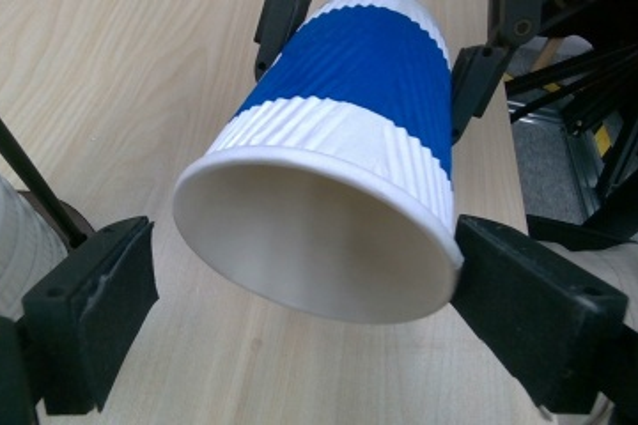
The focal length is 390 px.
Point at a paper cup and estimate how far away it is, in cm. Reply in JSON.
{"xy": [312, 202], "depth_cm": 12.4}
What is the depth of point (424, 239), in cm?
8.8
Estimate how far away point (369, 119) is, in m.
0.087
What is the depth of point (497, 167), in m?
0.265
